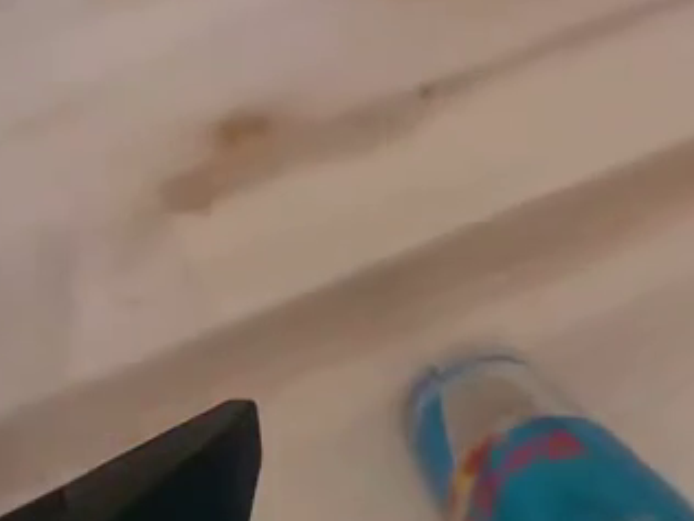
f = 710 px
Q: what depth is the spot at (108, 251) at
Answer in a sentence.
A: Its depth is about 22.1cm.
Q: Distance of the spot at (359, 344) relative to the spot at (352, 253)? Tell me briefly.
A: Looks like 3.0cm.
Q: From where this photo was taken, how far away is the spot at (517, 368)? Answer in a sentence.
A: It's about 23.4cm away.
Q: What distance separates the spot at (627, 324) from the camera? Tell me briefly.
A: Approximately 24.4cm.
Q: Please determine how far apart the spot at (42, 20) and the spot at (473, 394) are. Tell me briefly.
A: Best guess: 16.0cm.
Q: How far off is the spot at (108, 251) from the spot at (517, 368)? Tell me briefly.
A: Around 13.4cm, point to point.
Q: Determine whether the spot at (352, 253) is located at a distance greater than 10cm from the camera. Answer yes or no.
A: Yes
